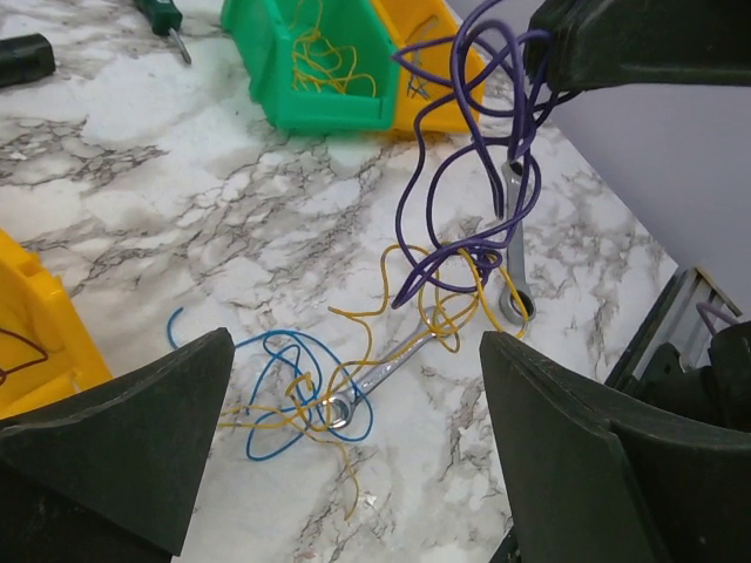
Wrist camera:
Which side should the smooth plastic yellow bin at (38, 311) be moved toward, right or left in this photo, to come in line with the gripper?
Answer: Right.
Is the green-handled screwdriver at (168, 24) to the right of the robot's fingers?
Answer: No.
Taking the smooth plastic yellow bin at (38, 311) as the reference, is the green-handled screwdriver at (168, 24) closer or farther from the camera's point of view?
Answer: Farther.
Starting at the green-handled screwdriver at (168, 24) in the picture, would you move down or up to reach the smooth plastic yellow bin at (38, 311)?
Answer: Down.
